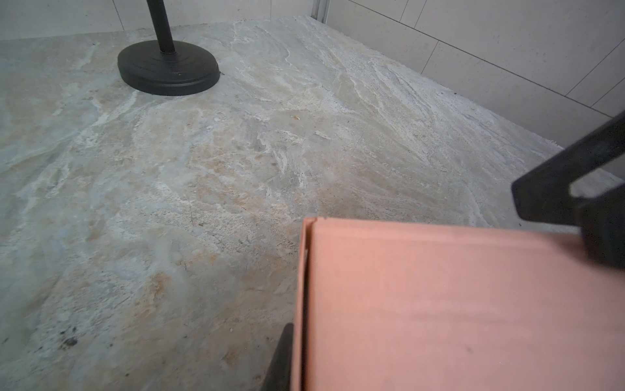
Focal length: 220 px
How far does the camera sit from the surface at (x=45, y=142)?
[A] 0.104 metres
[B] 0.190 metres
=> B
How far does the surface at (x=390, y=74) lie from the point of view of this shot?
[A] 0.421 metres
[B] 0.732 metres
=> A
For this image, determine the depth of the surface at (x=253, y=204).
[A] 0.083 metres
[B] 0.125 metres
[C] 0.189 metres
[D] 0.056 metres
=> C
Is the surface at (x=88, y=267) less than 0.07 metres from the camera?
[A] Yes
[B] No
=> B
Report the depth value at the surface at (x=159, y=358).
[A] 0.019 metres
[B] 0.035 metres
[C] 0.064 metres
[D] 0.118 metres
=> D
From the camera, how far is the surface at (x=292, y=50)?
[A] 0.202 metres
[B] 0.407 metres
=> B
